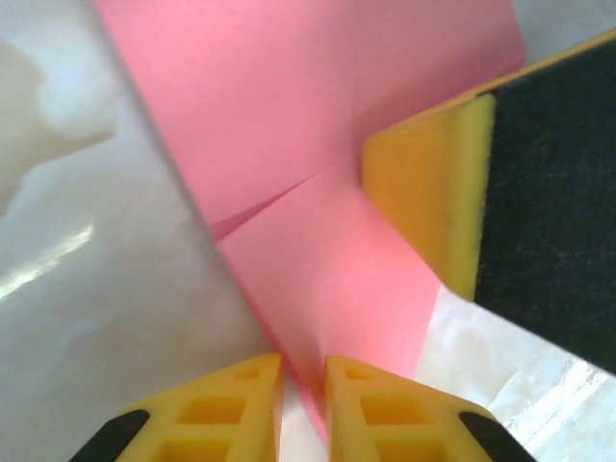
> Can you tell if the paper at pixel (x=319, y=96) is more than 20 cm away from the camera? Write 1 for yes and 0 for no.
0
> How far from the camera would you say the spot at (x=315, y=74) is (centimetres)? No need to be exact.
9 cm
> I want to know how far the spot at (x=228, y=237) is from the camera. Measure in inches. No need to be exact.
3 in
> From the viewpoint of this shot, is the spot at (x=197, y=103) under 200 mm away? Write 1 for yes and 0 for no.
1
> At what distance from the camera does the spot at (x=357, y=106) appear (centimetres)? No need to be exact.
9 cm
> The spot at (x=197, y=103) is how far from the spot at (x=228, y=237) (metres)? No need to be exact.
0.03 m
